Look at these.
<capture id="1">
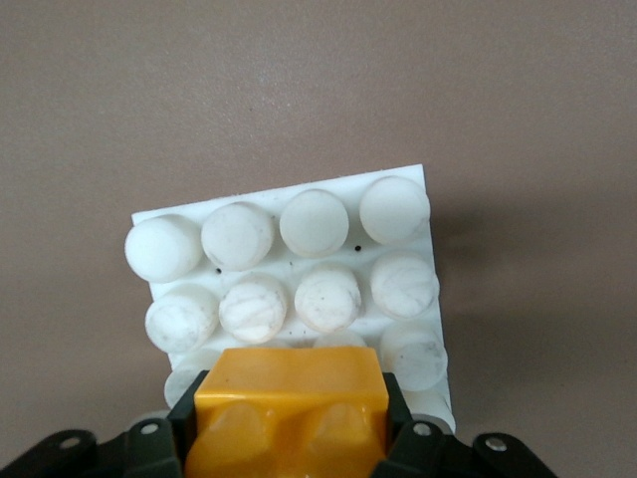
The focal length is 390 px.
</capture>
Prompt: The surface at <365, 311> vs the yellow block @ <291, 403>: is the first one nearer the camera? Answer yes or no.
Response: no

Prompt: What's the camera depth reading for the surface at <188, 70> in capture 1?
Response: 16 centimetres

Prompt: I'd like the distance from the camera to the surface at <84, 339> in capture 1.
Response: 18 centimetres

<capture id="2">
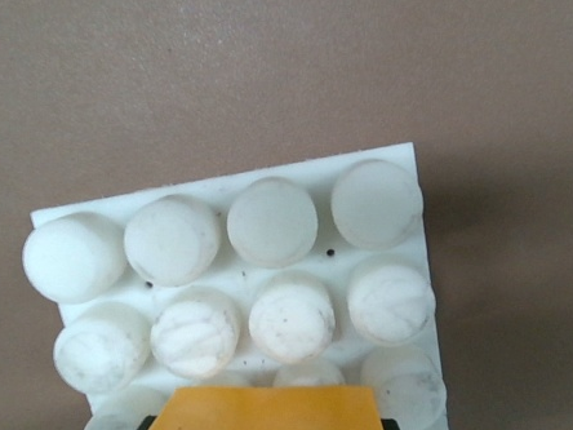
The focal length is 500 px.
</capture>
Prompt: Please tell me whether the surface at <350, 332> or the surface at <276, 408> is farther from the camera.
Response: the surface at <350, 332>

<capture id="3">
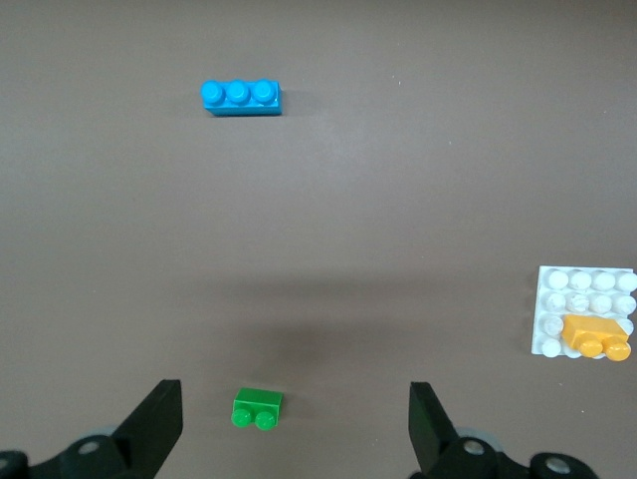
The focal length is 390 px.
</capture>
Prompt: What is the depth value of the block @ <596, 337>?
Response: 49 centimetres

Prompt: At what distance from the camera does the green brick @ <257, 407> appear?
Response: 52 centimetres

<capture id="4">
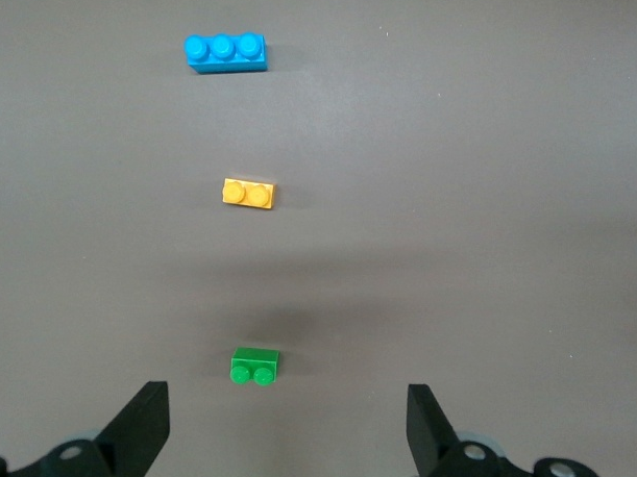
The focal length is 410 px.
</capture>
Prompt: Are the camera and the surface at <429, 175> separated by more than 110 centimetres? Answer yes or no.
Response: no

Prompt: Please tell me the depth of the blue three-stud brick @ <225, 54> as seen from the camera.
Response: 48 centimetres

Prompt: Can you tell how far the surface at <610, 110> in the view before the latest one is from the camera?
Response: 51 centimetres

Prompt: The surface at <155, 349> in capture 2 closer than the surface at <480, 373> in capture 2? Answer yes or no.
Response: yes

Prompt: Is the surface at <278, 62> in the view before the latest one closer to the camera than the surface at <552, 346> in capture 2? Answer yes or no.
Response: no

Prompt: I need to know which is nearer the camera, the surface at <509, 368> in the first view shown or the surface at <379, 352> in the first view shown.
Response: the surface at <379, 352> in the first view shown

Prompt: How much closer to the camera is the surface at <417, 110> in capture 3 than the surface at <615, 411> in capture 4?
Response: 11 centimetres

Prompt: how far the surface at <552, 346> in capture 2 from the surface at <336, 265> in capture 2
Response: 9 centimetres

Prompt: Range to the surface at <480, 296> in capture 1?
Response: 17 centimetres

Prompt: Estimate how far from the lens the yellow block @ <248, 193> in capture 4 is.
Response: 52 centimetres

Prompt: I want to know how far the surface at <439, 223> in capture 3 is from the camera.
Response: 53 centimetres

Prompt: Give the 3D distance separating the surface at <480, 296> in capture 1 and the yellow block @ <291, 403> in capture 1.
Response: 10 centimetres

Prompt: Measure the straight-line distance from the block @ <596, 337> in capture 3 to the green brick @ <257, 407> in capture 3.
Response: 45 centimetres

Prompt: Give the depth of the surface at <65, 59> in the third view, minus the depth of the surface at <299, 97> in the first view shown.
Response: 35 centimetres

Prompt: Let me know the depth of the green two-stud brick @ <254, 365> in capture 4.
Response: 55 centimetres

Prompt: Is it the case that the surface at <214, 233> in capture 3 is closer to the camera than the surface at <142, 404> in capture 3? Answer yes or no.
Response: no

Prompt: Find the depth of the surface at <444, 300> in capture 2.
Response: 17 centimetres

